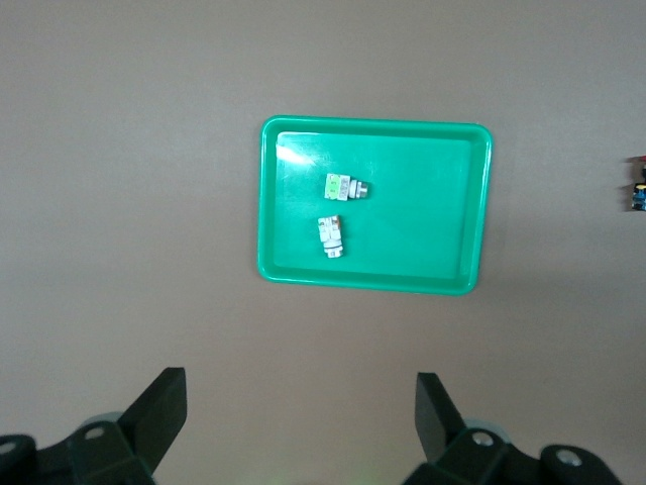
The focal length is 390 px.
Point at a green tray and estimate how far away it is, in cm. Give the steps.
Pixel: (424, 212)
Opposite edges: (258, 199), (485, 210)
Apparent span = √((485 − 258)² + (210 − 199)²) = 227 px
Real span ≈ 34.0 cm
Distance from the camera = focal length × real span ÷ apparent span = 390 × 34.0 ÷ 227 = 58.4 cm
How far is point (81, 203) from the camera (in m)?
0.643
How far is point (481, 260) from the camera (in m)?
0.610
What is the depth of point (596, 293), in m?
0.606
